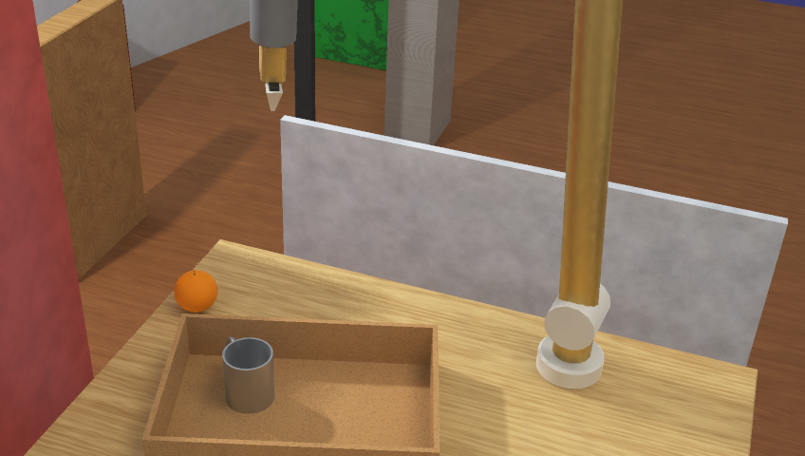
The direct distance between pixel [311, 402] and the mug seen at [248, 383] works out to 0.11 m.
The 3D distance between pixel [421, 319] and pixel [84, 179] comes to 1.79 m.
The straight-line distance between pixel [102, 227] and pixel [95, 280] is 0.17 m.
Pixel [392, 435] and pixel [777, 59] are 4.01 m apart.
